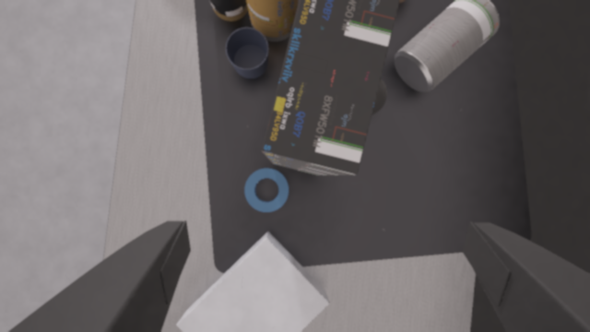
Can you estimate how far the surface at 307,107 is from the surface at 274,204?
25.0 cm

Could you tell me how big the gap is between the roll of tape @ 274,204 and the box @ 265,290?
2.8 cm

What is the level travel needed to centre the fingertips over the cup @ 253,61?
18.5 cm

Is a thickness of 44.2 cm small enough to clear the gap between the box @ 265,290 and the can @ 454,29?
no

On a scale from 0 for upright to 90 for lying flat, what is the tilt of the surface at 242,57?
90 degrees

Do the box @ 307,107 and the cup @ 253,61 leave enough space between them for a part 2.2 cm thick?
yes

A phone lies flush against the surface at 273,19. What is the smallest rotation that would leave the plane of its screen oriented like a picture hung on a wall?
0 degrees

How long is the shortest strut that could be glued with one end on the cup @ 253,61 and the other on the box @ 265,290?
20.7 cm

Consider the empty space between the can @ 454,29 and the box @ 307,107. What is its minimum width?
5.6 cm

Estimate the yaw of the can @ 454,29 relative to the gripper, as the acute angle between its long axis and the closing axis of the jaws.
42 degrees

